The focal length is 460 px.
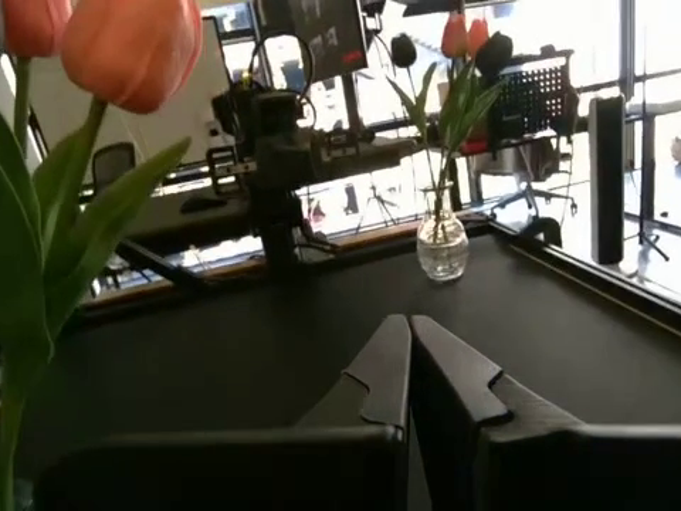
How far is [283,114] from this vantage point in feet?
1.865

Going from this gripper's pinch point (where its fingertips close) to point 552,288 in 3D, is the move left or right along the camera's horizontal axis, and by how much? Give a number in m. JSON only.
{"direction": "right", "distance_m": 0.252}

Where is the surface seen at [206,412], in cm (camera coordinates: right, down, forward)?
(-13.0, 15.3, 45.7)

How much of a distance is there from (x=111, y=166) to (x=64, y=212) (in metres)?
3.222

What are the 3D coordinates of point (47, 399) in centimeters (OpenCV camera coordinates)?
(-33.3, 16.4, 54.4)

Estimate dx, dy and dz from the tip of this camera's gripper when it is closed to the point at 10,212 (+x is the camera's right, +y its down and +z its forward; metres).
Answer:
(-0.122, -0.032, 0.043)

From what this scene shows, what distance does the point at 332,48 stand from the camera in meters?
1.301

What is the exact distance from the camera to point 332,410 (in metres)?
0.063

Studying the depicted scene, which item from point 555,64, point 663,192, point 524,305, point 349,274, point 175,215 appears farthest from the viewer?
point 663,192

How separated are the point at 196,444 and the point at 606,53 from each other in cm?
532.0

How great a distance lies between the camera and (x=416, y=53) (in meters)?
0.681

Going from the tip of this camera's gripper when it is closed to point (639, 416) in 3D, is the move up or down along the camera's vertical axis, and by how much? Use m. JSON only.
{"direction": "down", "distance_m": 0.105}

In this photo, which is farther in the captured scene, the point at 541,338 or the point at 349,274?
the point at 349,274

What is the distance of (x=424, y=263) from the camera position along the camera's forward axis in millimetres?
676

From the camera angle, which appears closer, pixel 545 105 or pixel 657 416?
pixel 657 416

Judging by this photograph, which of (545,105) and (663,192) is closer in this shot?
(545,105)

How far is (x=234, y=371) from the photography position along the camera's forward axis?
0.526 meters

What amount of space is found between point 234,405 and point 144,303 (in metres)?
0.393

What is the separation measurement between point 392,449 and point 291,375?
0.475 metres

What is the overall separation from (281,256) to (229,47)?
308.6 cm

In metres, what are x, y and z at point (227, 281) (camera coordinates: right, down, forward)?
(-0.185, 0.044, 0.779)

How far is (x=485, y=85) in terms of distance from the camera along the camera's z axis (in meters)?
0.572

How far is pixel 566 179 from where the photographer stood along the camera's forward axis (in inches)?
134.60

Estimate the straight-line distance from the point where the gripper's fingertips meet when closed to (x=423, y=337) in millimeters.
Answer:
18

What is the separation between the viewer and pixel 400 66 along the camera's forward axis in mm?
695

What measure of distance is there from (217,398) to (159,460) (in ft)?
1.554

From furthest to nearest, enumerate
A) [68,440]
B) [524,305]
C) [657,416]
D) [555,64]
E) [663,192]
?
[663,192] → [555,64] → [524,305] → [68,440] → [657,416]
